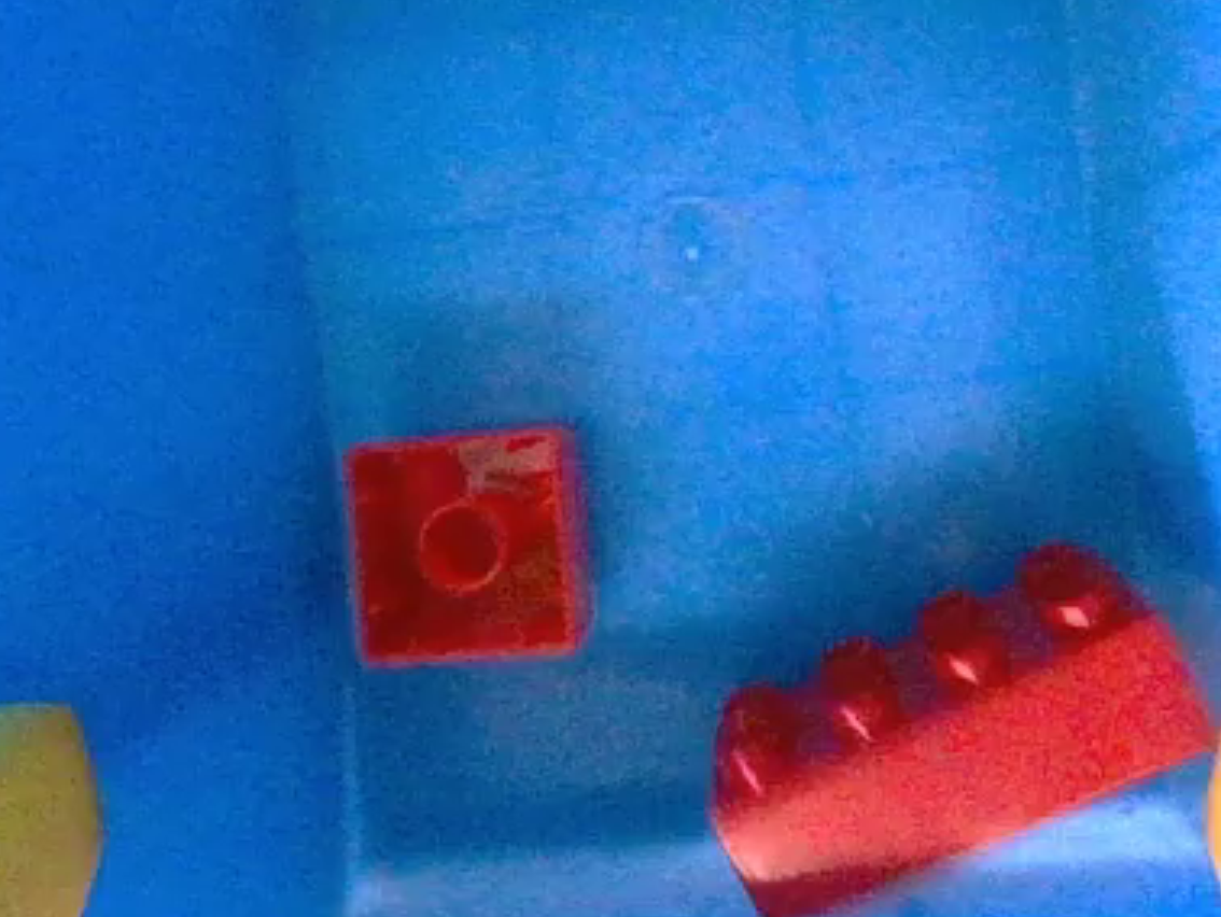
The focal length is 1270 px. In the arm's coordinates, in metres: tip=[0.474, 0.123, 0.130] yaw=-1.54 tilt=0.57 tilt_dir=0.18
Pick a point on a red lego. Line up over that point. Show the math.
Red lego: pixel (1032, 699)
Spot straight below the gripper: (713, 587)
Offset right in the picture ≈ 0.043 m
Offset up in the picture ≈ -0.010 m
Picture right, in the arm's axes = (cos(yaw), sin(yaw)) = (cos(-1.54), sin(-1.54)) = (0.031, -1.000)
Picture up, in the arm's axes = (-sin(yaw), cos(yaw)) = (1.000, 0.031)
Move = offset right * picture right + offset up * picture up = 0.043 * (0.031, -1.000) + (-0.010) * (1.000, 0.031) = (-0.009, -0.043) m
New position = tip + move = (0.474, 0.123) + (-0.009, -0.043) = (0.465, 0.080) m
Distance to move = sqrt((-0.009)^2 + (-0.043)^2) = 0.044 m
Lined up to begin with (within 0.02 m)? 0.044 >= 0.02, so no
